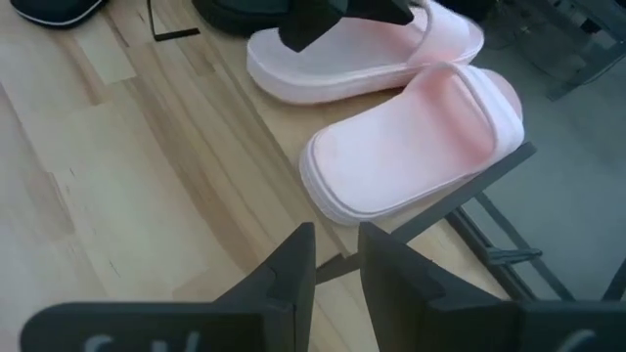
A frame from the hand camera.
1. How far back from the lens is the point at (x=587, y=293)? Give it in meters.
The point at (x=587, y=293) sits about 1.555 m away.
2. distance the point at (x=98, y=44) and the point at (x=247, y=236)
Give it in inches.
Somewhere around 12.9 in.
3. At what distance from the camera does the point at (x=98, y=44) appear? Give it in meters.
Maybe 0.419 m.
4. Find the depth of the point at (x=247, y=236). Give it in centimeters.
36.2 cm from the camera.
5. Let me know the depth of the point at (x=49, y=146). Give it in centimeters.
About 34.4 cm.
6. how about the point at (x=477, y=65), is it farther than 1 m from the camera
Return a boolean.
True
